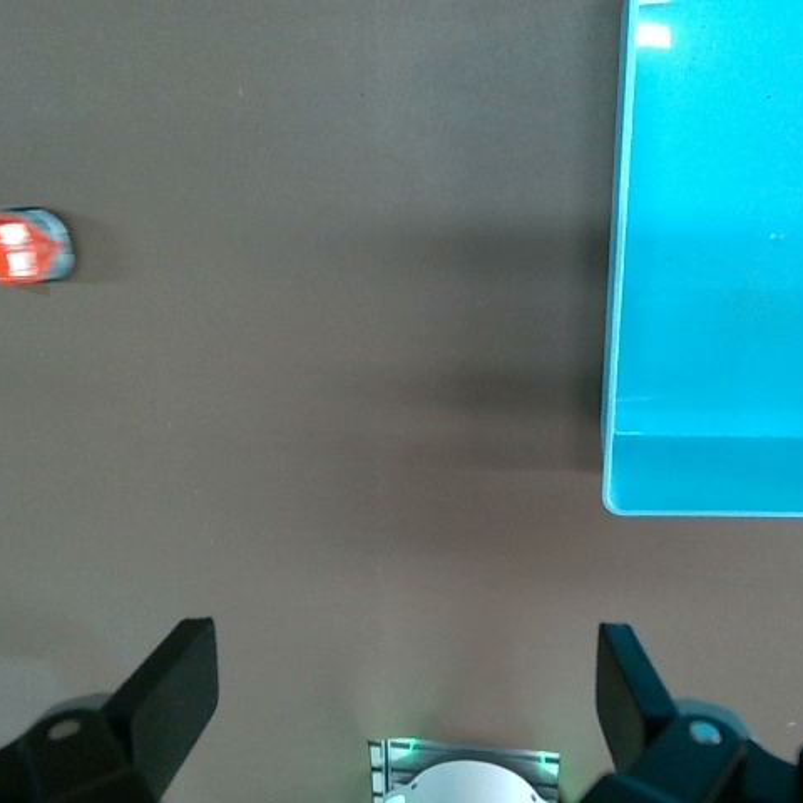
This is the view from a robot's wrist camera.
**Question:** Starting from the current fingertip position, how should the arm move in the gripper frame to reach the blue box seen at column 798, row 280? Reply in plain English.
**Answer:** Seen from the gripper's frame, the fingertips reach the blue box by moving 9.9 inches right, 4.4 inches up and 11.7 inches forward.

